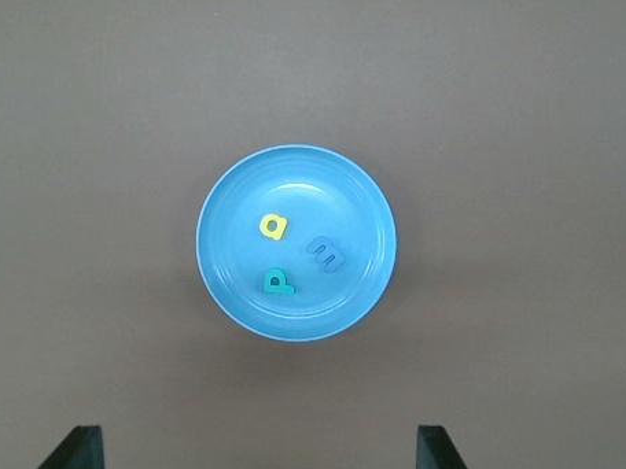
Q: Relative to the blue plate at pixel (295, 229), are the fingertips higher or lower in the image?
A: lower
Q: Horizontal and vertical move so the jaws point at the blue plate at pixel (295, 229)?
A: 1.0 cm right, 3.5 cm up
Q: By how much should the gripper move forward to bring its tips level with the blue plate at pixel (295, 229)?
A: approx. 38.7 cm
